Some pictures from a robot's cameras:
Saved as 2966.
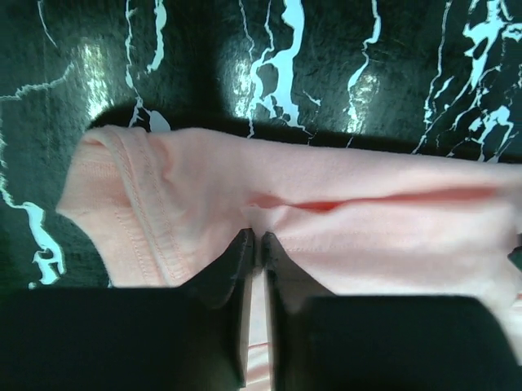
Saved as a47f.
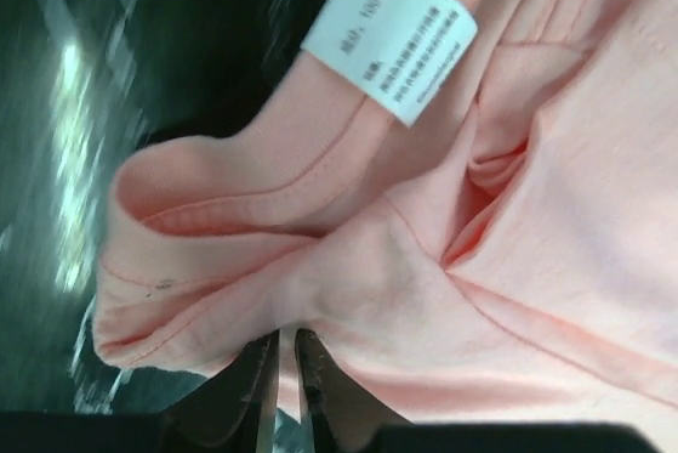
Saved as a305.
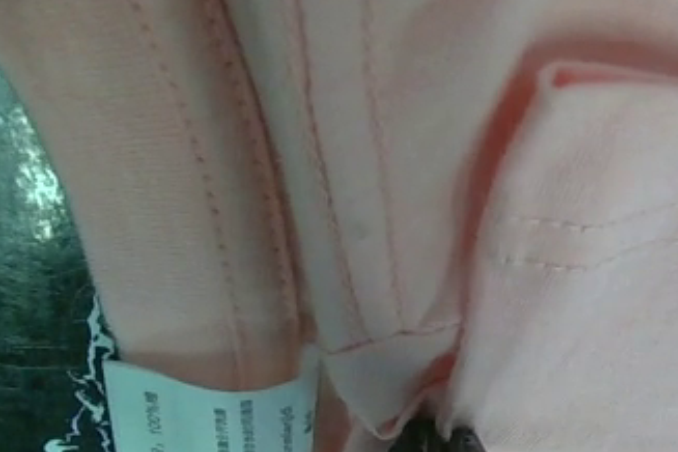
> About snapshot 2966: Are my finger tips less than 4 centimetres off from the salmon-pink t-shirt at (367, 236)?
no
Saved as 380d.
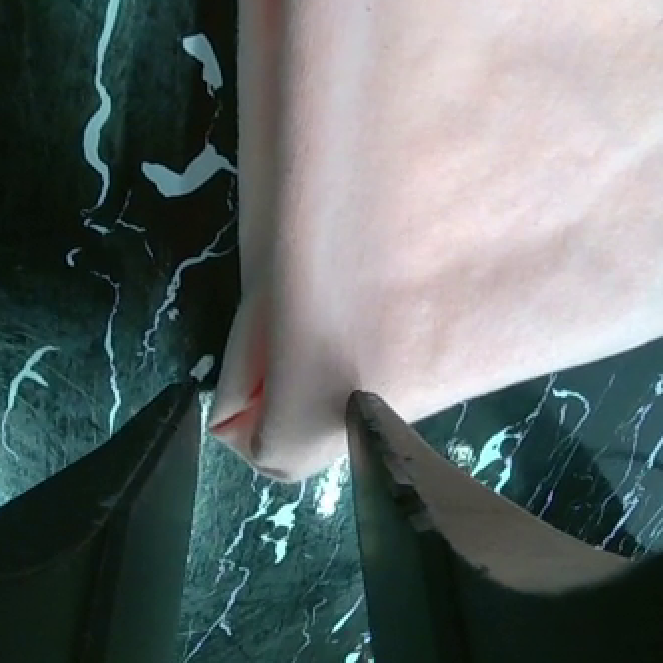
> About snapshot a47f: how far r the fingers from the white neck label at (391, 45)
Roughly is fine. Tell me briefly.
Distance is 9 centimetres.
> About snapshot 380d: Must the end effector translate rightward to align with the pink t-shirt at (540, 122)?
yes
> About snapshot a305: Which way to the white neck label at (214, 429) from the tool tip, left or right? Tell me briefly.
That's left.
